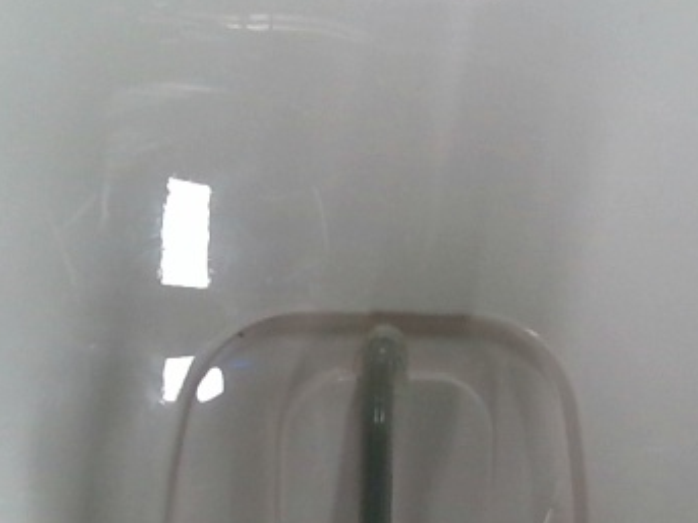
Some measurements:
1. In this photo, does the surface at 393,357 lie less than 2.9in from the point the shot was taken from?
No
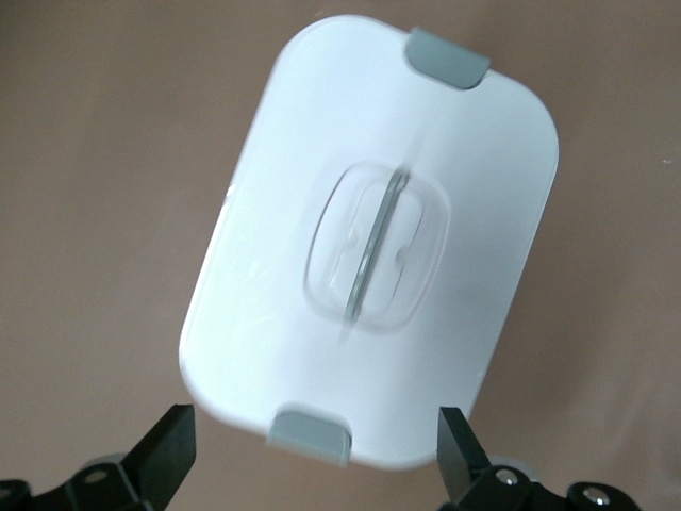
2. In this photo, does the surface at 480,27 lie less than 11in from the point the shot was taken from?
No
